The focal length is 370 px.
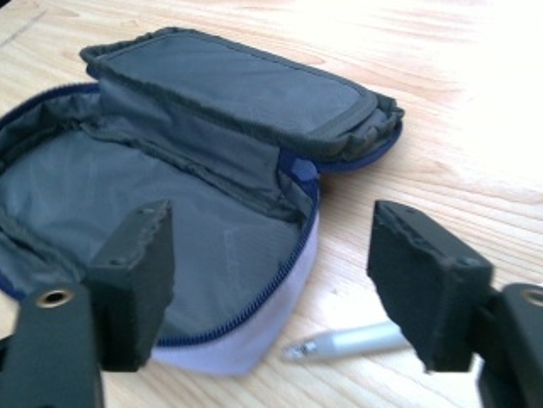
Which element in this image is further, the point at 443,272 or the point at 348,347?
the point at 348,347

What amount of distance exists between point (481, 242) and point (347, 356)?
8.7cm

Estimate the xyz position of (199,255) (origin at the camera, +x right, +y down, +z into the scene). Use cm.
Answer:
(-3.9, 2.8, 19.5)

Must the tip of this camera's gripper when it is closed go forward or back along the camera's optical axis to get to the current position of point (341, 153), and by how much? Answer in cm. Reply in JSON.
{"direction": "forward", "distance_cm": 6.7}

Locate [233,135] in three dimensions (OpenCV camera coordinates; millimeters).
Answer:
(-22, -39, 209)

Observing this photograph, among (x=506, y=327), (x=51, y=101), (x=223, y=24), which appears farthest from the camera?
(x=223, y=24)

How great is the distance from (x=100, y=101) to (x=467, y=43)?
0.260 m

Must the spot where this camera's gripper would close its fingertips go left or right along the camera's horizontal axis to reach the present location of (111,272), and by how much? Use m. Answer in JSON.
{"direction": "left", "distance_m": 0.029}

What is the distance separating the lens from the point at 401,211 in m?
0.094

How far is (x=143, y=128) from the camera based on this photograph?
0.246 meters

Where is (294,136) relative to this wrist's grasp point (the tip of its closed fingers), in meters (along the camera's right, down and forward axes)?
(0.011, -0.039, 0.067)

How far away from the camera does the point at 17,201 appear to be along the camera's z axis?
0.223m

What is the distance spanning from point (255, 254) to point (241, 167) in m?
0.054

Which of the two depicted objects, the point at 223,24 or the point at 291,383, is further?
the point at 223,24

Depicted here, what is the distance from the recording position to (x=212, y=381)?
6.64 inches

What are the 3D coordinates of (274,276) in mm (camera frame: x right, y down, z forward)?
(1, 36, 186)

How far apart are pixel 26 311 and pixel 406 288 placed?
0.252 feet

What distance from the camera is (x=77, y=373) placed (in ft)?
0.160

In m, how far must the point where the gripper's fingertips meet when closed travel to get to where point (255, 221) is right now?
0.089

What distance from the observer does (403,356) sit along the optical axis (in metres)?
0.165

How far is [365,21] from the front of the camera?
294 mm

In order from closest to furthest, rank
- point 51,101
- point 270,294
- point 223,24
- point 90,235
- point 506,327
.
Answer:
point 506,327 → point 270,294 → point 90,235 → point 51,101 → point 223,24

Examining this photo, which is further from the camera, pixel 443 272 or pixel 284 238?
pixel 284 238

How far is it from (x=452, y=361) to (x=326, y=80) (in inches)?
6.93

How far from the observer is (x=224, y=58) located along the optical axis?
0.241 metres

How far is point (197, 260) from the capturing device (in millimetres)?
193
